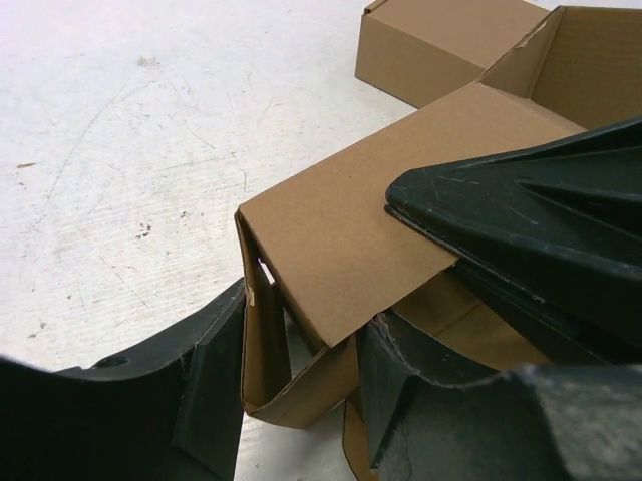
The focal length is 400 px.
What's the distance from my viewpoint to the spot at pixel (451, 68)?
26.7 centimeters
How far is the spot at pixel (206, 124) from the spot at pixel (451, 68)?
18.1 centimeters
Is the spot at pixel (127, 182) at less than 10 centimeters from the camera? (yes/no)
No
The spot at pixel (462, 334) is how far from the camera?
20.5 centimeters
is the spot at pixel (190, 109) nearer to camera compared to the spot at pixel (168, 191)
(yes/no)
No
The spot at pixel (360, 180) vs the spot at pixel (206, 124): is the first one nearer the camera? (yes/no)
Yes
